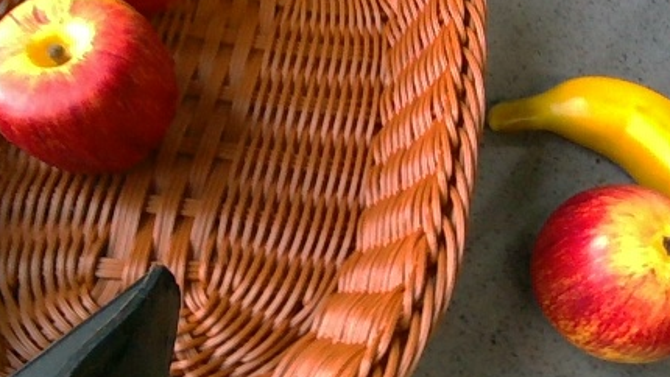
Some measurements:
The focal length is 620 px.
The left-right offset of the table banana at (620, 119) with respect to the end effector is 11.4 centimeters right.
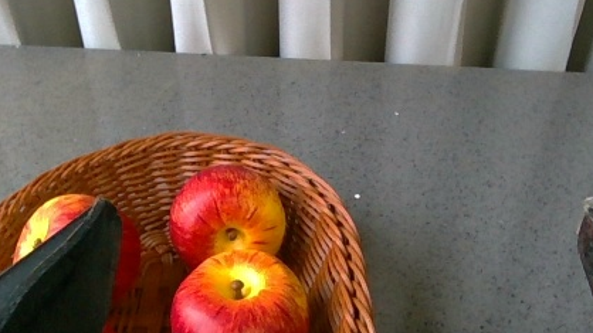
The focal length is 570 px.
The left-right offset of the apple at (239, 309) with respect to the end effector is 3.5 centimeters left.
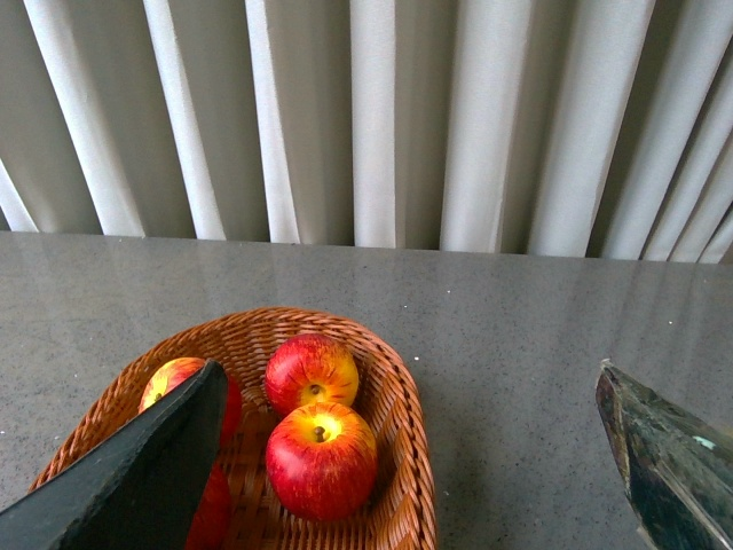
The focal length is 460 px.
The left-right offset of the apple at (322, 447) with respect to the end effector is 3.5 centimeters left.
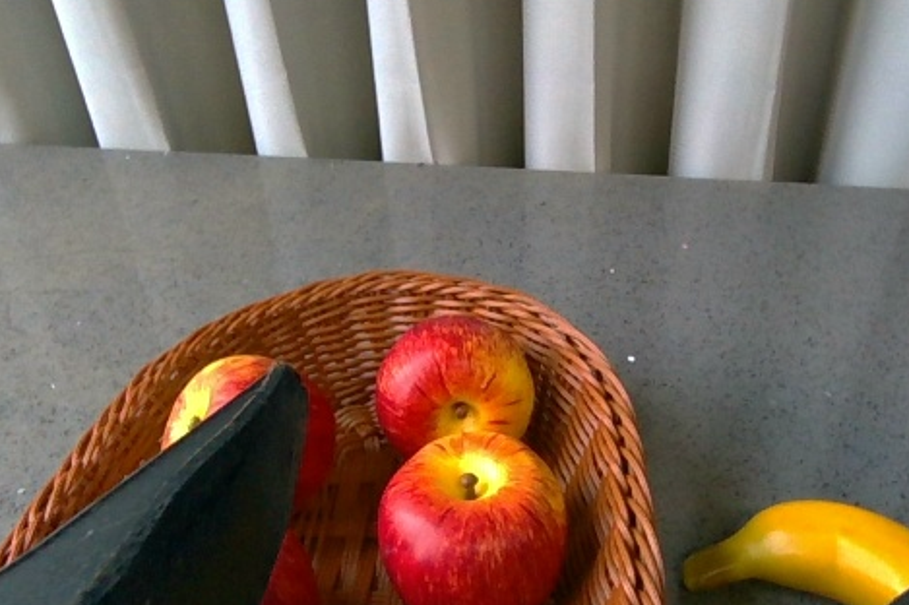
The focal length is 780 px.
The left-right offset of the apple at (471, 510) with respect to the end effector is 3.3 centimeters left.
